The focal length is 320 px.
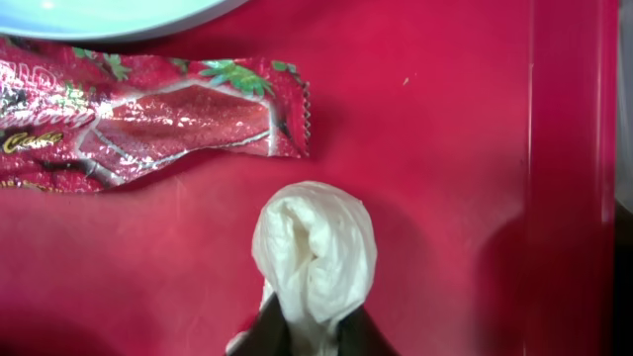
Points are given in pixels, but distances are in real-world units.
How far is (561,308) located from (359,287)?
66 millimetres

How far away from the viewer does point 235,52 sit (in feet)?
0.347

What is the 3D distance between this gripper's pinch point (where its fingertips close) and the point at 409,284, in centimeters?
3.4

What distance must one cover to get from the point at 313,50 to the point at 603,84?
8.5 cm

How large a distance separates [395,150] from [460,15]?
0.051 metres

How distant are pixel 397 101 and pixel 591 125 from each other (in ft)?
0.182

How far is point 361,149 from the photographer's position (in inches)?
4.17

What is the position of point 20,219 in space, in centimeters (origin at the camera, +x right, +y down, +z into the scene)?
(-9.7, 1.4, 10.5)

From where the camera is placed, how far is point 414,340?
10.6 centimetres

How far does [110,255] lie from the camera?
105mm

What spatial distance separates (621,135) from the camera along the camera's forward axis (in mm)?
99

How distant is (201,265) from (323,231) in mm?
48

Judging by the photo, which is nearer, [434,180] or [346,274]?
[346,274]

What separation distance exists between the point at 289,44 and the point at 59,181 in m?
0.084

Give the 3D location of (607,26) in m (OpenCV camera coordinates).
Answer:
(0.083, -0.043, 0.090)

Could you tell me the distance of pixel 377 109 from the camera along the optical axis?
10.6cm

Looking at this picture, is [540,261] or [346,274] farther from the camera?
[540,261]

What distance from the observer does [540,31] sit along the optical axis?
0.104 metres

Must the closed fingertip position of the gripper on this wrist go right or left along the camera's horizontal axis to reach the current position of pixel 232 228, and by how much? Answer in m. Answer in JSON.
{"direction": "left", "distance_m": 0.026}

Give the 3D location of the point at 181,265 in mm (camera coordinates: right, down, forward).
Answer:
(-44, 29, 106)

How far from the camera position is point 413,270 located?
0.106 m

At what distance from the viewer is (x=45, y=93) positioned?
9.7 centimetres

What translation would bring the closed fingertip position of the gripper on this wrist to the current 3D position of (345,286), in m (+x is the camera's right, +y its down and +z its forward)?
(0.008, -0.007, -0.014)
